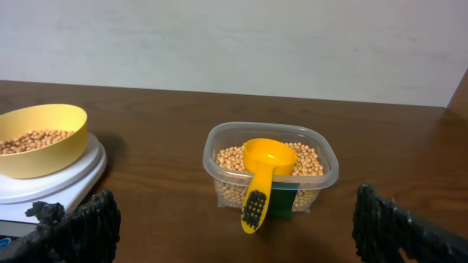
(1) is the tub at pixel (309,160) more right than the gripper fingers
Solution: yes
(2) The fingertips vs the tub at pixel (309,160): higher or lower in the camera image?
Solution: The fingertips are lower in the camera image.
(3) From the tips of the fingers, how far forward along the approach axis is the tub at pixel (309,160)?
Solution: Something like 19.4 centimeters.
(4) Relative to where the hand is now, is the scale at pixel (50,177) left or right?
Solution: Left, as far as I can tell.
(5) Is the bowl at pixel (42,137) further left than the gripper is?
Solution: yes
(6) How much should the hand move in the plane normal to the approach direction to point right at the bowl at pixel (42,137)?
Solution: The sideways and vertical offset from the gripper's axis to the bowl at pixel (42,137) is 26.2 centimeters left and 7.2 centimeters down.
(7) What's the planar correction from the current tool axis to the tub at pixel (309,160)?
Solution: In the gripper's own frame, pointing the fingers straight at the tub at pixel (309,160) calls for a shift of 10.0 centimeters right and 9.3 centimeters down.
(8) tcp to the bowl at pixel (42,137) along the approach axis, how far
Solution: The bowl at pixel (42,137) is 21.6 centimeters ahead.
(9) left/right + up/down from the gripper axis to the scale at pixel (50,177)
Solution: Move the gripper 21.5 centimeters left and 9.5 centimeters down.
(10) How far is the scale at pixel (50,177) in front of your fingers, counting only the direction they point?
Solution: 15.6 centimeters forward.
